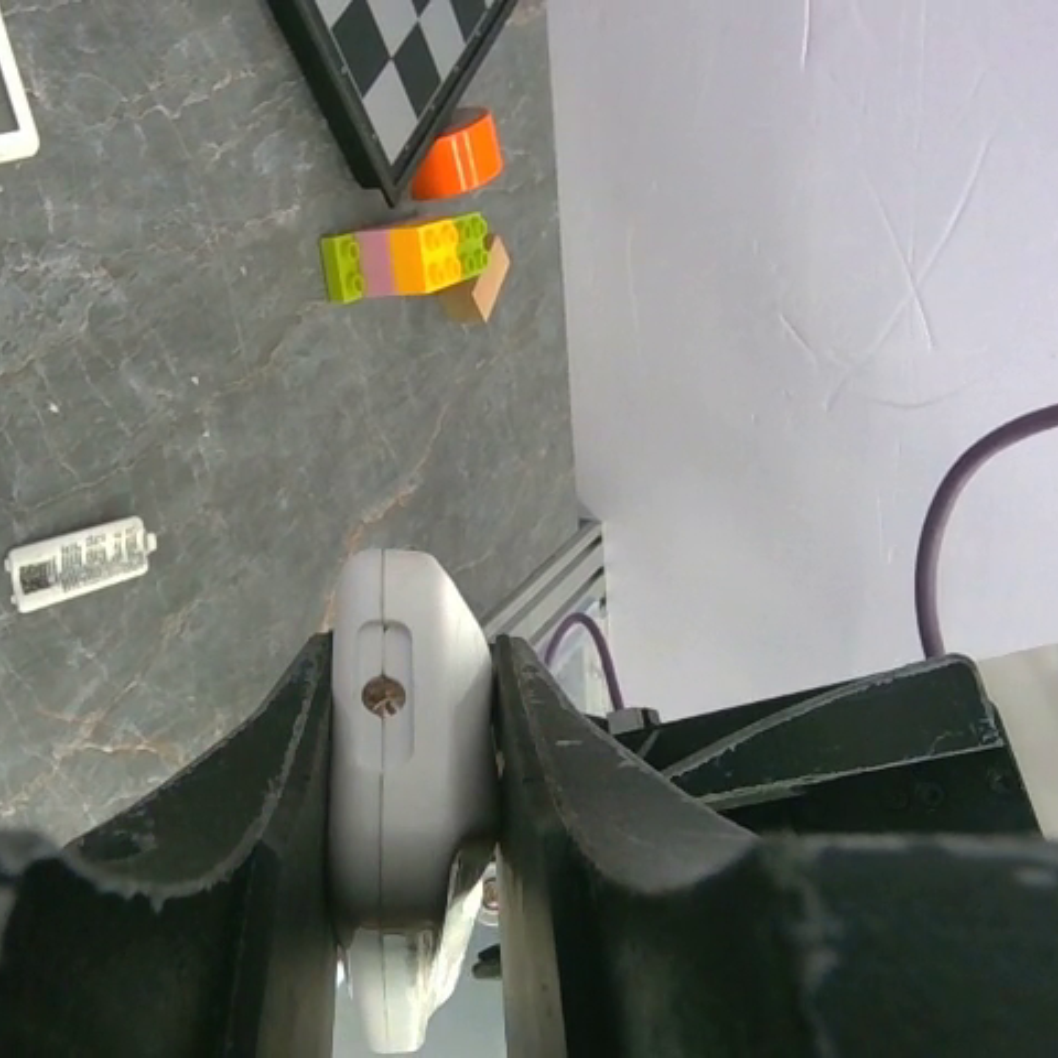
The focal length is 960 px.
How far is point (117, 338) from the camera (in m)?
0.366
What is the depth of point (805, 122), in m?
0.634
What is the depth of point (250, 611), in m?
0.447
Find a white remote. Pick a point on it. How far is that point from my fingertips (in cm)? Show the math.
Where the fingertips would meet: at (419, 651), depth ≈ 14.9 cm
White remote: at (89, 560), depth ≈ 36.0 cm
Forward = object depth - fingertip depth = 36.0 - 14.9 = 21.1 cm
Right of the fingertips ≈ -12.8 cm
Down from the fingertips ≈ -0.8 cm
Total distance = √(forward² + right² + down²) = √(21.1² + (-12.8)² + (-0.8)²) = 24.7 cm
